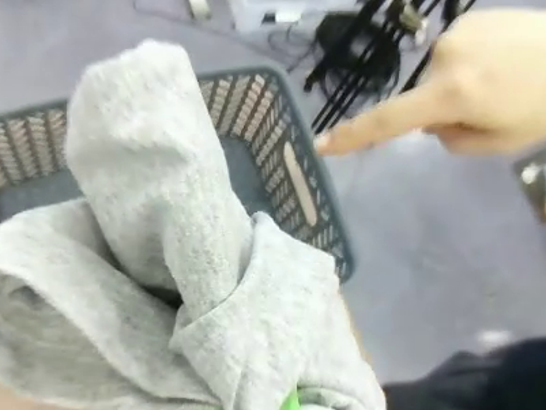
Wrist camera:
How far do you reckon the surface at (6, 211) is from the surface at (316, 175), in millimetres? 309 mm
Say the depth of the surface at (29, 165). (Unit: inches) 17.7 in
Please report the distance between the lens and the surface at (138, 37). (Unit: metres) 1.645 m
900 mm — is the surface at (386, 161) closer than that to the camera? no
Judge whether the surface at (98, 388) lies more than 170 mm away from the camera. no
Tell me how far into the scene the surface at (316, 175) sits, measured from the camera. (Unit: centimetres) 43.5 cm
